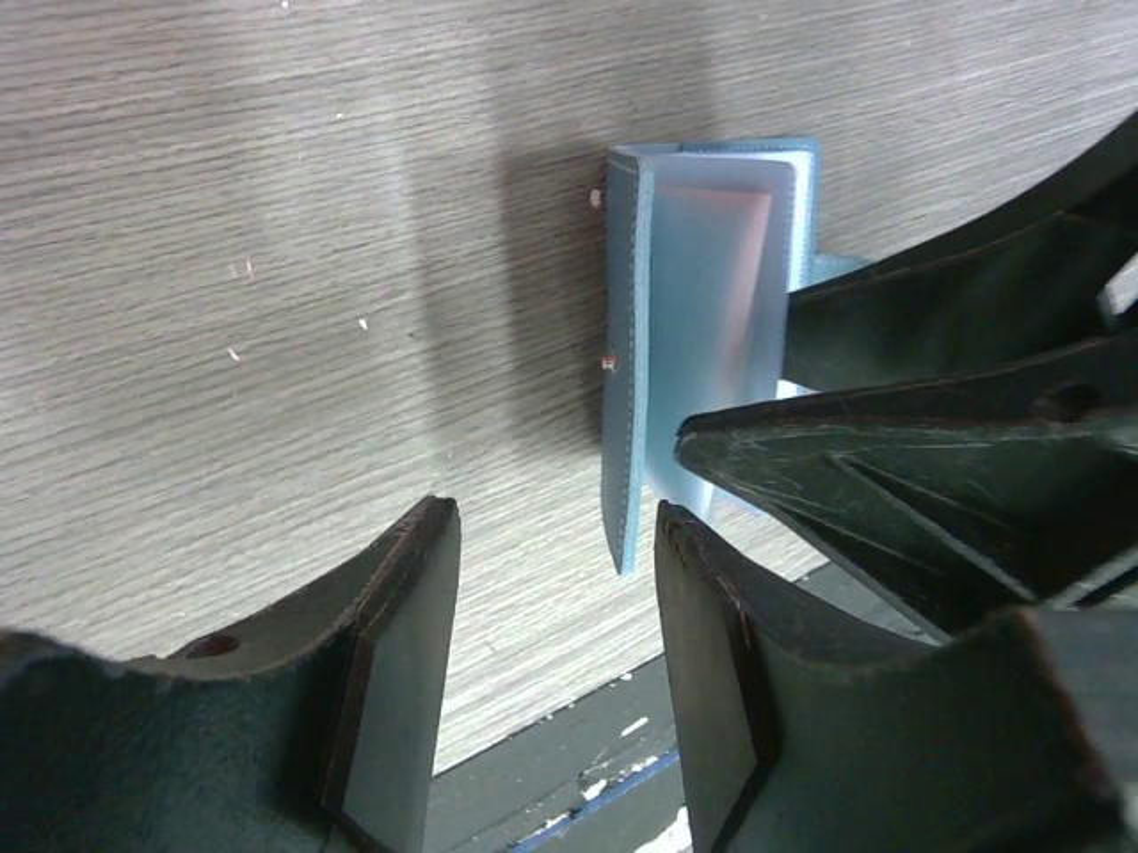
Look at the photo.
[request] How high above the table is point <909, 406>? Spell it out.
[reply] four inches
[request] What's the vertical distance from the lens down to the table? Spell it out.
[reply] eight inches
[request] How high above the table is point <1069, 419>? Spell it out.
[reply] six inches
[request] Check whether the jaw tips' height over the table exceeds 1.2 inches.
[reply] yes
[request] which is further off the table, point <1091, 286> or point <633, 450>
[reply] point <1091, 286>
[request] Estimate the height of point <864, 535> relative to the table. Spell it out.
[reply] four inches
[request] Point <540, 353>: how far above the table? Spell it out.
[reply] zero inches
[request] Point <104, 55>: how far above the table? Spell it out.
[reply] zero inches
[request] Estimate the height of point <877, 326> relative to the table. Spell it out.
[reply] three inches
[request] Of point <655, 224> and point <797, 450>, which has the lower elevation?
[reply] point <655, 224>
